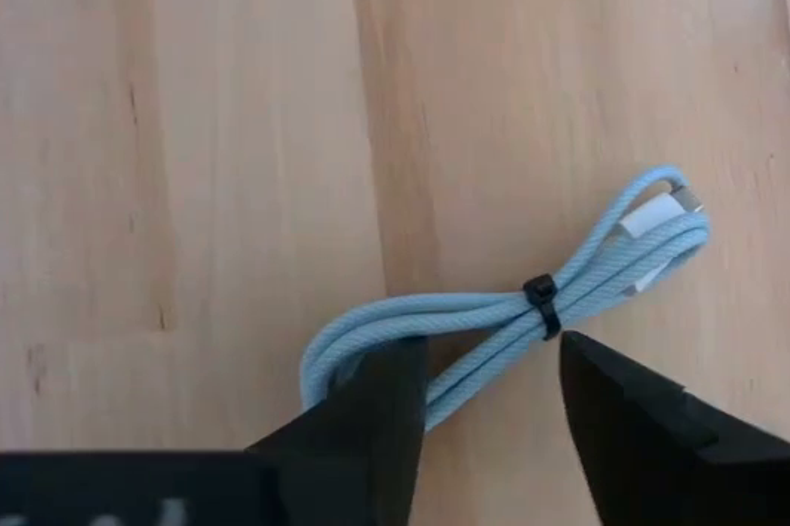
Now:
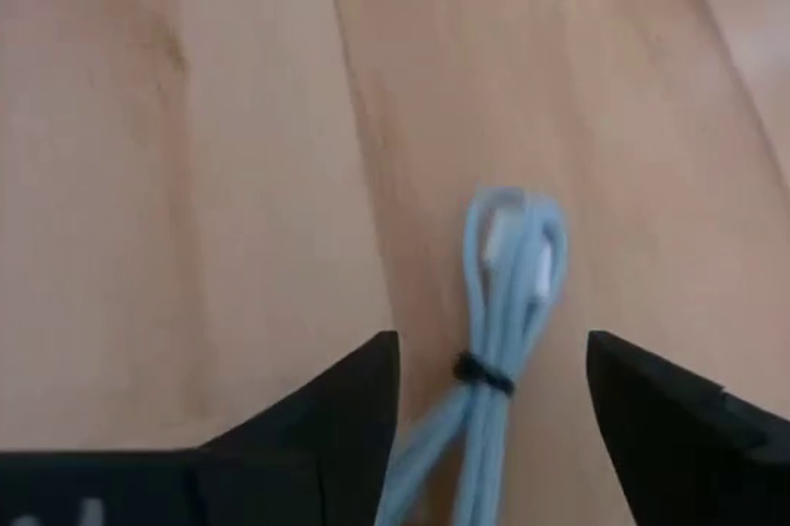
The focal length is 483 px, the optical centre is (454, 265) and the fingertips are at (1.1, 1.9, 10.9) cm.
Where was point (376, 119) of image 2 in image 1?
[381, 25]
